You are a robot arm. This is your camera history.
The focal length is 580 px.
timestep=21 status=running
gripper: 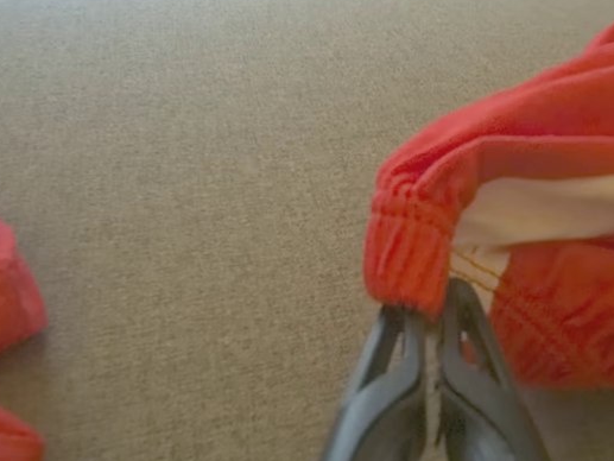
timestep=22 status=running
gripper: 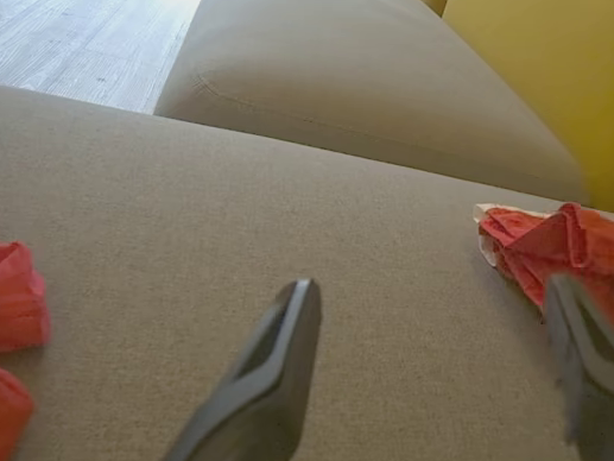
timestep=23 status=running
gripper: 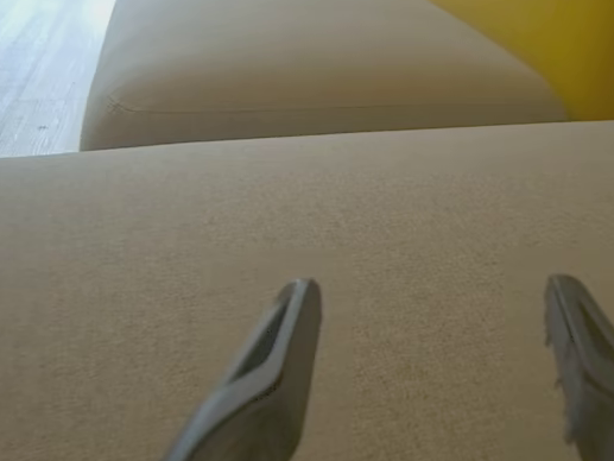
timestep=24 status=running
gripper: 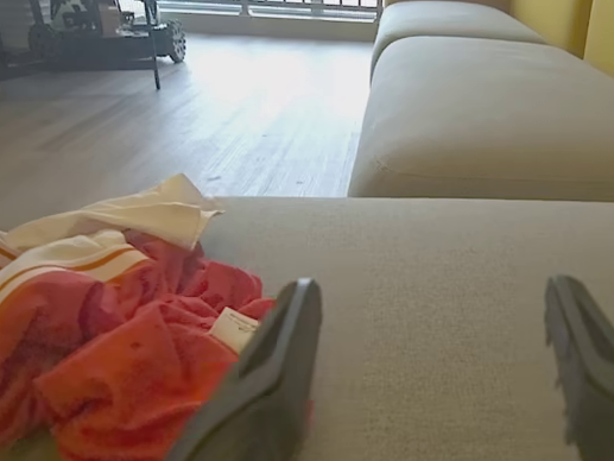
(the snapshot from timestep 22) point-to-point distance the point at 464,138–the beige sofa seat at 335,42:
10.6 in
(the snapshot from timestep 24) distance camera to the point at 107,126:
79.8 in
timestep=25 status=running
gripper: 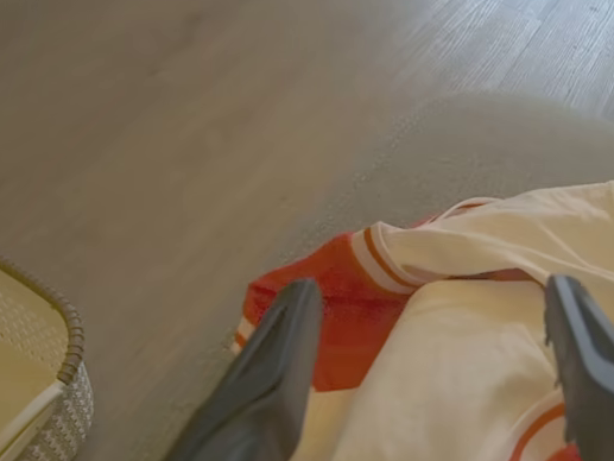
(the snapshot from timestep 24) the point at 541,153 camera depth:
29.6 in
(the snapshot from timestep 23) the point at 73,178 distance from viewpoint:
15.3 in
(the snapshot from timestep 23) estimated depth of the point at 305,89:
26.0 in
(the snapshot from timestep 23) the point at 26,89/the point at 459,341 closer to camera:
the point at 459,341
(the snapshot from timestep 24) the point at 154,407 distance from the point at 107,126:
74.8 in
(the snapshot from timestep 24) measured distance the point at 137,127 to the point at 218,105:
13.8 in
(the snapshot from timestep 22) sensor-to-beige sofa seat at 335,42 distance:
34.4 in
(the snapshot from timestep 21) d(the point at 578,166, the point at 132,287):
4.9 in
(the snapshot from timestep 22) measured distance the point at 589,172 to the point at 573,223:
21.7 in
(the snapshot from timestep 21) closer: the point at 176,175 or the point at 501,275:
the point at 501,275
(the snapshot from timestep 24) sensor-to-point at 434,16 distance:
80.0 in
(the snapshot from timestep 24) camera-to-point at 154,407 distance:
10.4 in
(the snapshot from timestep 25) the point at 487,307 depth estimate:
7.7 in
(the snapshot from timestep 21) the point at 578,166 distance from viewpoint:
3.9 in
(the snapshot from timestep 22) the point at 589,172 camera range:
31.1 in
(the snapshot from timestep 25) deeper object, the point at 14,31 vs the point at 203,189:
the point at 14,31
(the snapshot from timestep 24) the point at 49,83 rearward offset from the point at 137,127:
20.8 in
